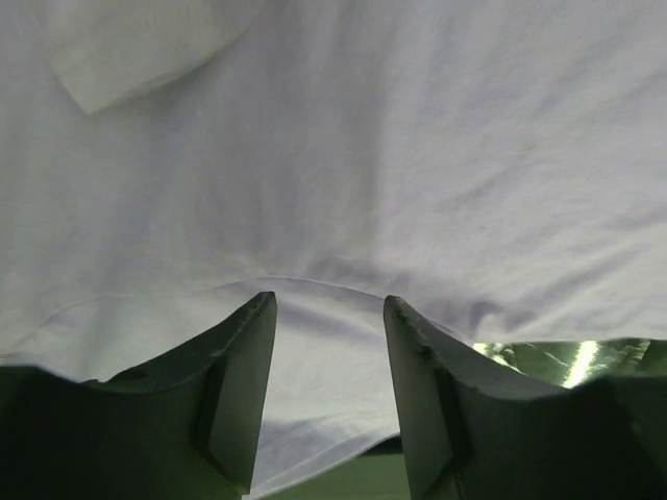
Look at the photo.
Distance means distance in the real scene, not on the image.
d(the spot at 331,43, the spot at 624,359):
22.9cm
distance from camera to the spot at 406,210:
17.0cm
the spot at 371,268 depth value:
18.2cm
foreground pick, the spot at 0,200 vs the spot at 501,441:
the spot at 501,441
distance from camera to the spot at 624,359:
22.7cm
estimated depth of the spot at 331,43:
13.7cm
